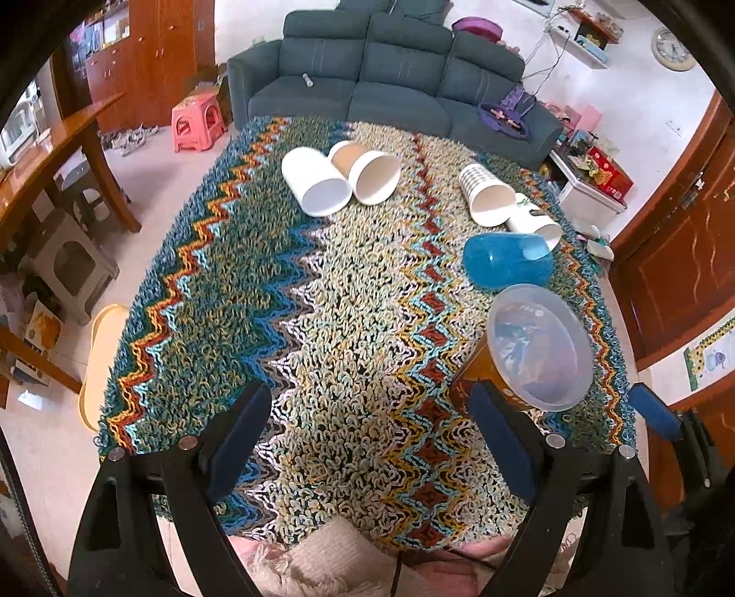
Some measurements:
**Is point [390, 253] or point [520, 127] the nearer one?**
The nearer one is point [390, 253].

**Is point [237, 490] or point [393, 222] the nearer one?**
The nearer one is point [237, 490].

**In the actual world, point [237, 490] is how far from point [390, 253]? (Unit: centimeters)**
Just about 27.8 cm.

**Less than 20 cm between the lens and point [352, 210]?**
No

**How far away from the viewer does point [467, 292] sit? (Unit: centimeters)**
Maybe 30.0 cm.

